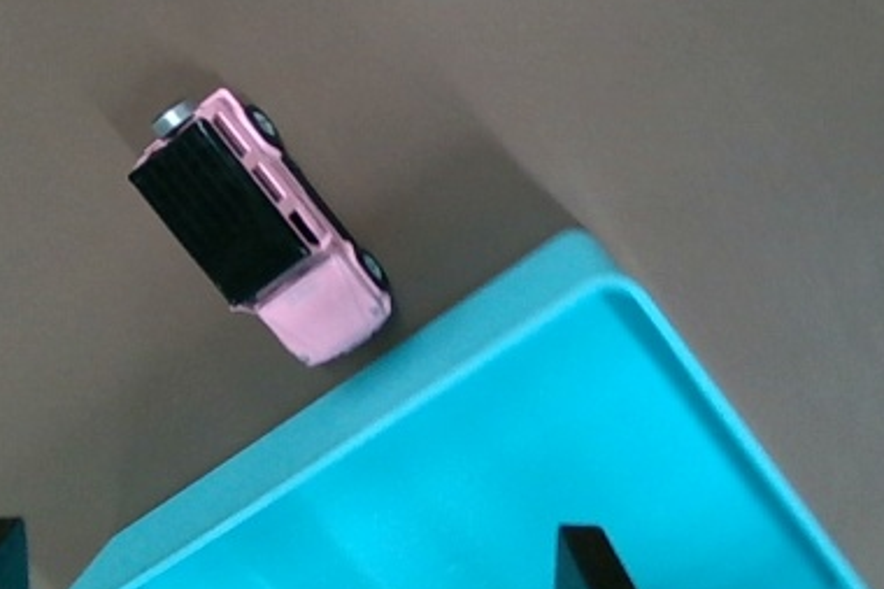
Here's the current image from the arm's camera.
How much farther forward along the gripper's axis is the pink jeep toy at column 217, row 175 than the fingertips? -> 8.1 in in the pointing direction.
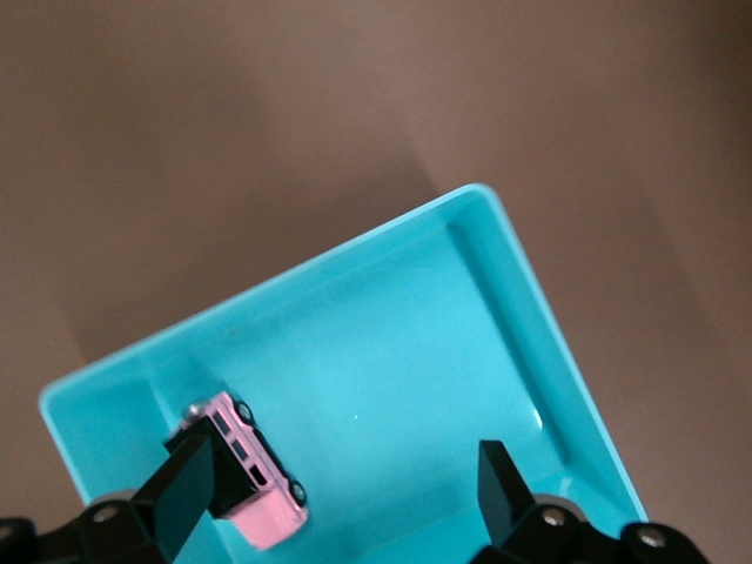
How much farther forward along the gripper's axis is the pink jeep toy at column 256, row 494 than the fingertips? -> 5.4 in in the pointing direction.
